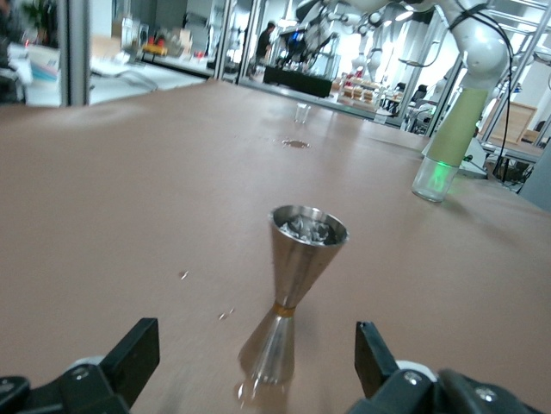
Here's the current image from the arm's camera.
The separation between the fingertips and the jigger seen at (x=303, y=254) measures two inches.
